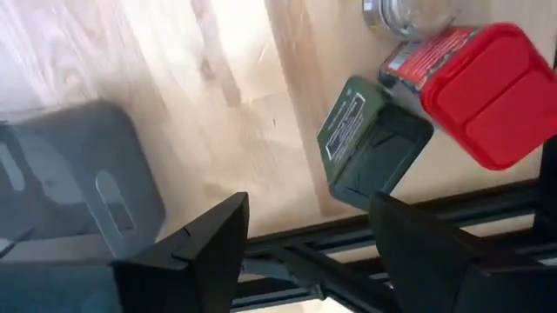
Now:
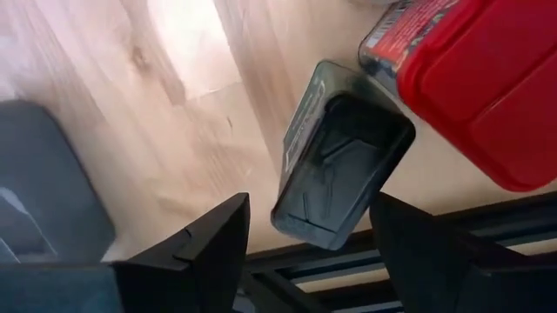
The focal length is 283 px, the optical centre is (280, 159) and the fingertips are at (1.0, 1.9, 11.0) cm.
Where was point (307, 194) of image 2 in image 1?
[360, 172]
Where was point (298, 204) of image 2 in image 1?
[352, 180]
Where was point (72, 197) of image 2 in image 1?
[135, 184]
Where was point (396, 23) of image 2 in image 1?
[413, 54]
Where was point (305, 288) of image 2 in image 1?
[339, 258]
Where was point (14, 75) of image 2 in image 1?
[99, 79]
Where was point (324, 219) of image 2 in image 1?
[369, 190]
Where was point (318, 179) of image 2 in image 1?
[369, 162]
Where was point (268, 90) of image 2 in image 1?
[307, 97]
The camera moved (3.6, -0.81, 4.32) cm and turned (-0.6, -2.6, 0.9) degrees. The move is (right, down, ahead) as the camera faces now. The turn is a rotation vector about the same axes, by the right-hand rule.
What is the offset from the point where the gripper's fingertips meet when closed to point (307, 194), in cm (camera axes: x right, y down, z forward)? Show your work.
Same point in image 1: (360, 172)
Lens distortion: small
With the camera's turn undone = (360, 172) rotated by (0.6, 2.6, -0.9) degrees = (374, 168)
Parallax in x = 374 - 307 = 67 px
Pixels from centre = 374 - 280 = 94 px
Depth = (focal length * move right - pixels from centre * move ahead) / parallax = (283 * 3.6 - 94 * 4.32) / 67 = (1018.8 - 406.08) / 67 = 612.72 / 67 = 9.1 cm
Right of the camera = (x - centre x) * depth / focal length = (307 - 280) * 9.1 / 283 = 0.9 cm
Down from the camera = (y - centre y) * depth / focal length = (194 - 159) * 9.1 / 283 = 1.1 cm
Offset = (right, down, depth) - fingertips = (0.9, 1.1, 9.1) - (1.0, 1.9, 11.0) = (-0.1, -0.8, -1.9) cm
Between the fingers? maybe
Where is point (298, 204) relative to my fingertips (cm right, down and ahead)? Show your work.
Same point in image 1: (352, 180)
Lens distortion: small
With the camera's turn undone = (352, 180) rotated by (0.6, 2.6, -0.9) degrees = (366, 176)
Parallax in x = 366 - 298 = 68 px
Pixels from centre = 366 - 280 = 86 px
Depth = (focal length * move right - pixels from centre * move ahead) / parallax = (283 * 3.6 - 86 * 4.32) / 68 = (1018.8 - 371.52) / 68 = 647.28 / 68 = 9.5 cm
Right of the camera = (x - centre x) * depth / focal length = (298 - 280) * 9.5 / 283 = 0.6 cm
Down from the camera = (y - centre y) * depth / focal length = (204 - 159) * 9.5 / 283 = 1.5 cm
Offset = (right, down, depth) - fingertips = (0.6, 1.5, 9.5) - (1.0, 1.9, 11.0) = (-0.4, -0.4, -1.5) cm
Between the fingers? yes
